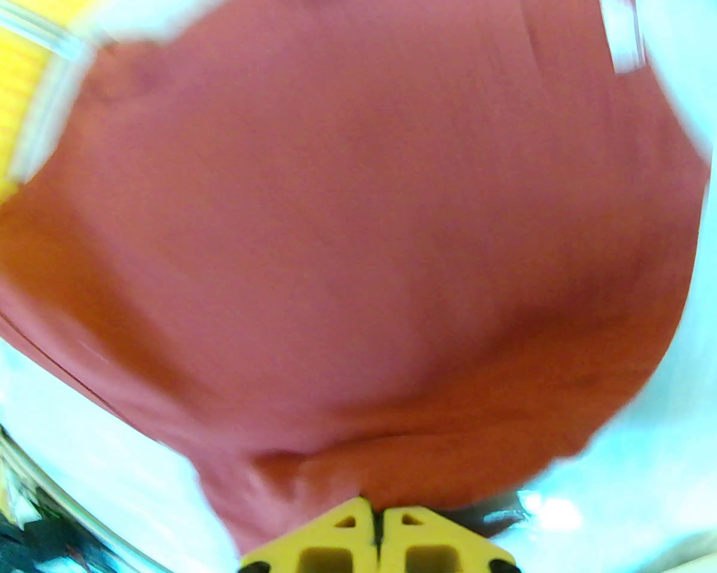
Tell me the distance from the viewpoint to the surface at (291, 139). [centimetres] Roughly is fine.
20 centimetres.

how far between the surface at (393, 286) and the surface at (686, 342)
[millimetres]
141 millimetres.

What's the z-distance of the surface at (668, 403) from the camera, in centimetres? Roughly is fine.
13 centimetres.

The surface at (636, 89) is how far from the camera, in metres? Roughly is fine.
0.14 metres.

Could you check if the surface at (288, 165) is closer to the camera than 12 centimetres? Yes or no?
No.

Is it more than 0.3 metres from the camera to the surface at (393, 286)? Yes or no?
No.

